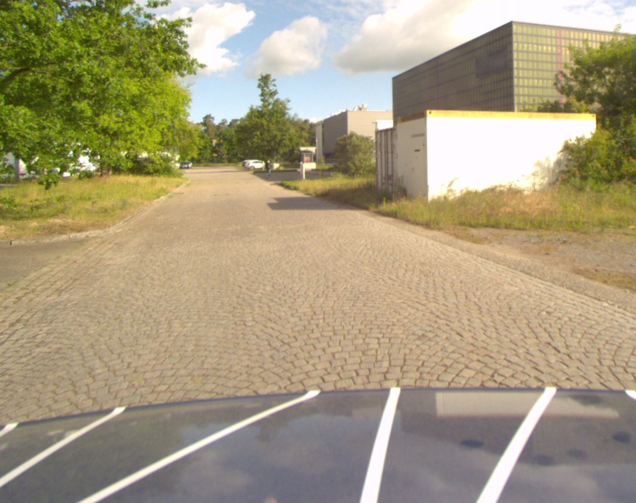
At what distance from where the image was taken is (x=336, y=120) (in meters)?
76.5

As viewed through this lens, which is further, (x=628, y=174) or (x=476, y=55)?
(x=476, y=55)

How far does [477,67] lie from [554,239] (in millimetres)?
28236

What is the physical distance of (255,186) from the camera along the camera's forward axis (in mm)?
30385

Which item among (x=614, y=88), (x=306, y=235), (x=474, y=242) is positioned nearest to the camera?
(x=474, y=242)

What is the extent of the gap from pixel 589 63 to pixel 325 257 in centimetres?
1732

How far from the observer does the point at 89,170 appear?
11122 mm

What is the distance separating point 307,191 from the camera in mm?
22160

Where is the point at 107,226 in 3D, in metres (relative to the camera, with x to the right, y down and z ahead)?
(-5.05, -0.73, 12.53)

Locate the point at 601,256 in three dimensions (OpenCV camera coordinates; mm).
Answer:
(4383, 133, 6612)

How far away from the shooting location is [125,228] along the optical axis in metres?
12.7

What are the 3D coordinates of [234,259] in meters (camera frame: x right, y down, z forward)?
(-1.34, 0.09, 8.43)

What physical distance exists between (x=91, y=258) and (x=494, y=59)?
2897 cm

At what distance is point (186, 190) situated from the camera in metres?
28.4

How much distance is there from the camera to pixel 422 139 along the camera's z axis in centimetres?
1262

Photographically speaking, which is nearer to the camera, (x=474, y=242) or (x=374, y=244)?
(x=474, y=242)

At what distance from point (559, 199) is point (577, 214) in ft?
5.38

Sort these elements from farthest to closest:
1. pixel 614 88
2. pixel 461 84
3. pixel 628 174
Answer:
1. pixel 461 84
2. pixel 614 88
3. pixel 628 174

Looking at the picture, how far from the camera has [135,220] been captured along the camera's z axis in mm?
14179

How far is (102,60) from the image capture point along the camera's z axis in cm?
1073

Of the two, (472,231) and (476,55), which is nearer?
(472,231)

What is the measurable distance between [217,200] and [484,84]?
21513 millimetres

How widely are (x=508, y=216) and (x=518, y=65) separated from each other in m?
22.8
